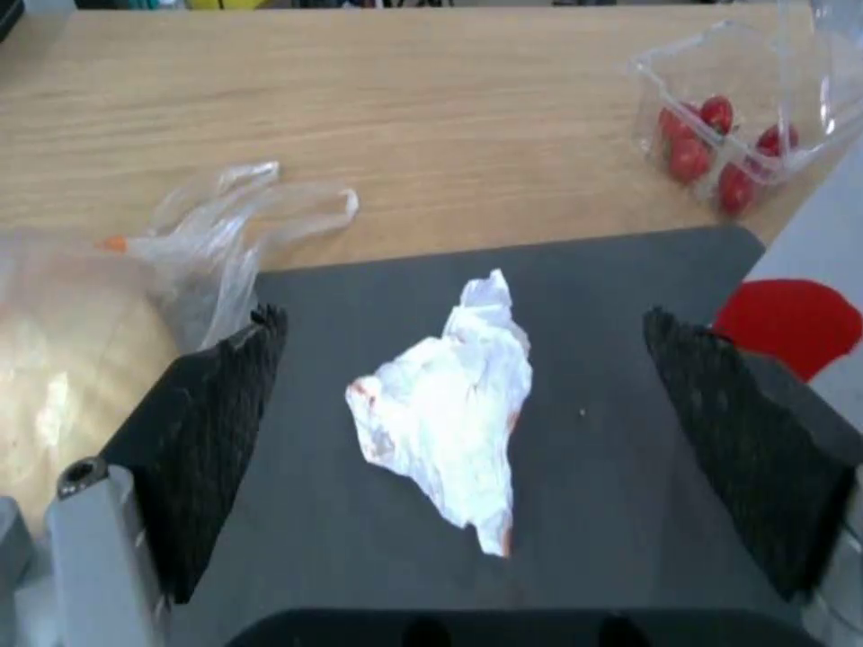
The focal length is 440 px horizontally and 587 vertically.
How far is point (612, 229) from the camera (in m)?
0.289
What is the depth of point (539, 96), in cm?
37.0
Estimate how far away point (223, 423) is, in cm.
9.0
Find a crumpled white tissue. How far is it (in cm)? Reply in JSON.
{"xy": [446, 408], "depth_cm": 16.4}
